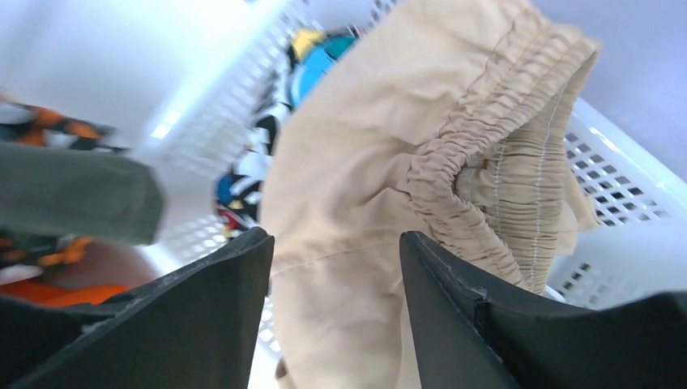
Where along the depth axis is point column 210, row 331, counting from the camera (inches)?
3.2 inches
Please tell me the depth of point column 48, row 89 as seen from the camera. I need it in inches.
15.1 inches
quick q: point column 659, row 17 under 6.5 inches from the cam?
No
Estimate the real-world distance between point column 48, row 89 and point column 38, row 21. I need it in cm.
8.1 centimetres
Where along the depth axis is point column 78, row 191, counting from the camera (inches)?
7.3 inches
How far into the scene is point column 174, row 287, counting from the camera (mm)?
79 millimetres
